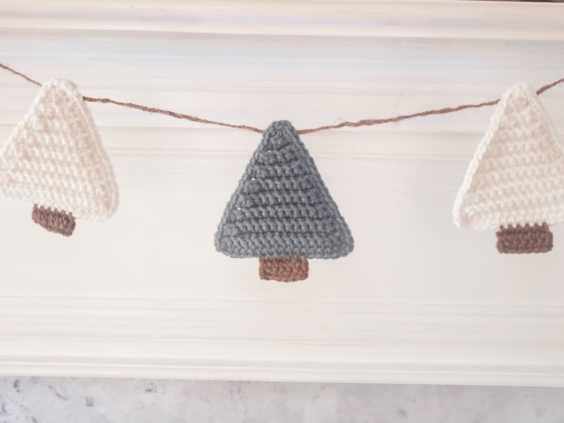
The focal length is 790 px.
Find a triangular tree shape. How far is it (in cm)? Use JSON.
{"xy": [282, 210], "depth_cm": 56.9}
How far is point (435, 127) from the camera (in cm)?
65.8
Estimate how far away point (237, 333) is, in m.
0.730
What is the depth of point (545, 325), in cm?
72.2
